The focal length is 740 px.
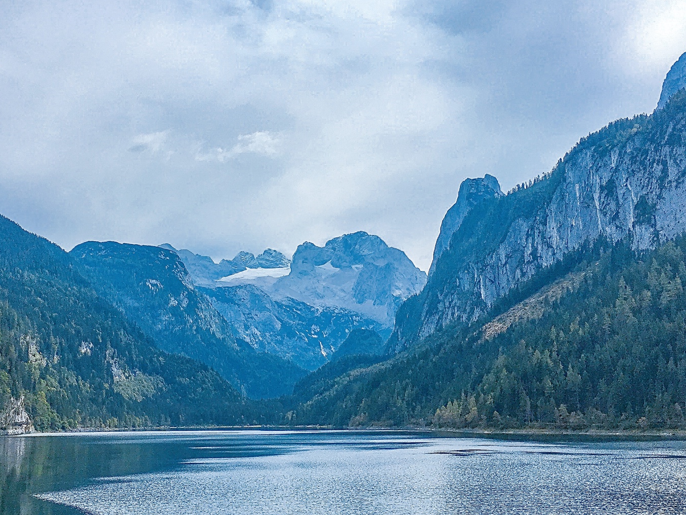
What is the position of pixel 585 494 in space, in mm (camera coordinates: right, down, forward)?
(25283, 24901, 79806)

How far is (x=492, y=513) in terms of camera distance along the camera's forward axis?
229 feet

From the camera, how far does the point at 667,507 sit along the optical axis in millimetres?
70033

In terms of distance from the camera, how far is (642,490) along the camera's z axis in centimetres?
8182

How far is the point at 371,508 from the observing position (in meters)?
75.5

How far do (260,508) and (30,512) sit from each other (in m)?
23.0

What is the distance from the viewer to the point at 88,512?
72837 millimetres

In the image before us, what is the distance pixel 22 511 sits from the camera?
72.9 meters

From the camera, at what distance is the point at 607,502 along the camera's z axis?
243 feet

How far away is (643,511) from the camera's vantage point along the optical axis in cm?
6828

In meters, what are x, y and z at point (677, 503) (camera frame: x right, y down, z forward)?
(31.46, 23.21, 72.35)

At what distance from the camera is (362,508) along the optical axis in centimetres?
7564

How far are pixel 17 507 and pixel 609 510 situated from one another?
192ft

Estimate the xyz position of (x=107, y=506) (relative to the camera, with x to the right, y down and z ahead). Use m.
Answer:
(-25.06, 26.45, 77.25)
